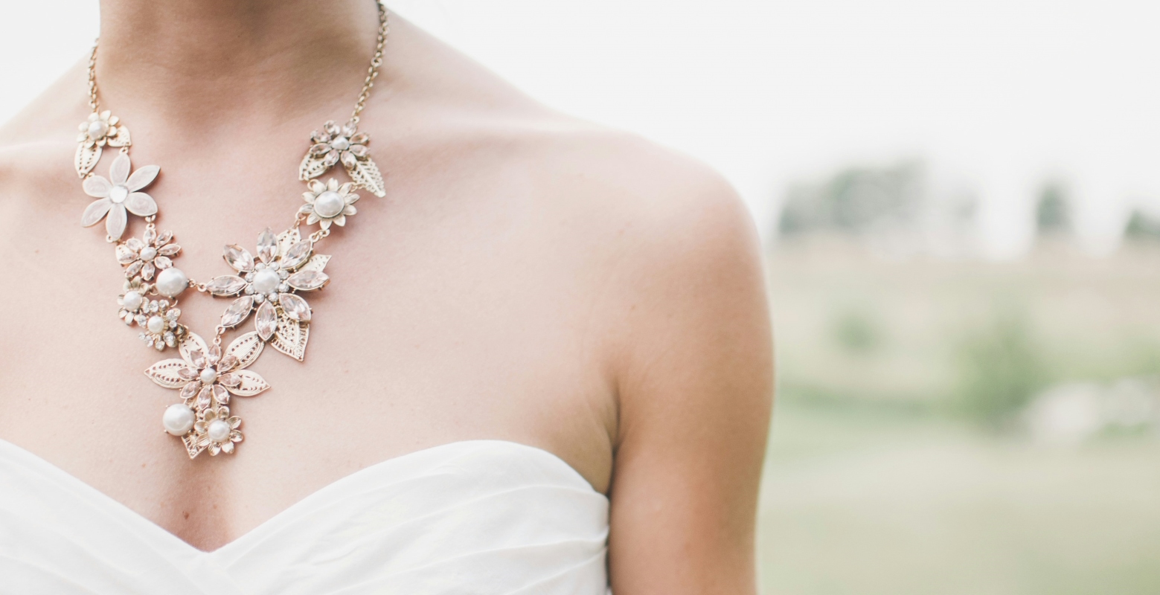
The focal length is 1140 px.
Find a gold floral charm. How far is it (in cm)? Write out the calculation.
Pixel: (273, 288)
Endpoints: (268, 228), (275, 348)
Size in the image = sqrt((275 - 268)**2 + (348 - 228)**2) = 120 px
Physical size ~ 4.4 cm
Distance = focal length * physical size / size in the image = 1140 * 4.4 / 120 = 41.8 cm
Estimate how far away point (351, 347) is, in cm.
41.0
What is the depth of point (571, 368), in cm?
40.6
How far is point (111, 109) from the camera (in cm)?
46.8
